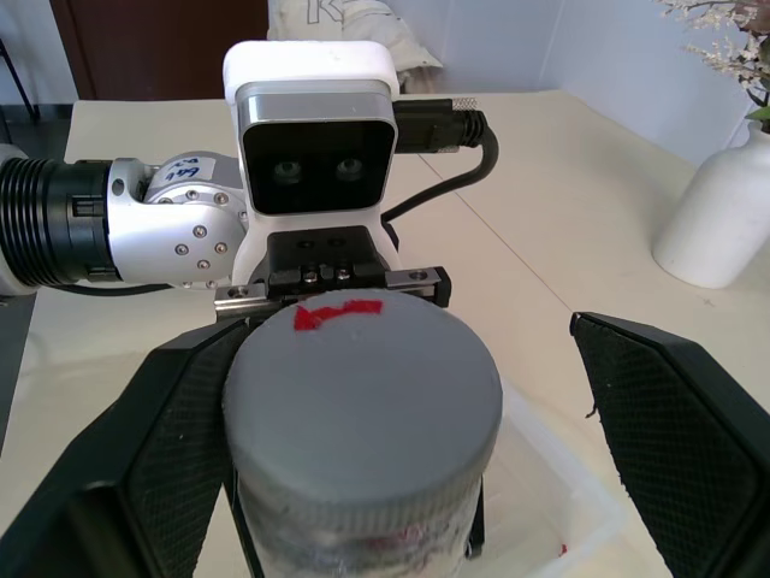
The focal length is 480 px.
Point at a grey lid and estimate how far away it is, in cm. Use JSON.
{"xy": [362, 418], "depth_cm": 7.4}
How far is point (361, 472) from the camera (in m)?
0.067
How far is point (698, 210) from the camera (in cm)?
42.6
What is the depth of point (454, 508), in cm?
7.2
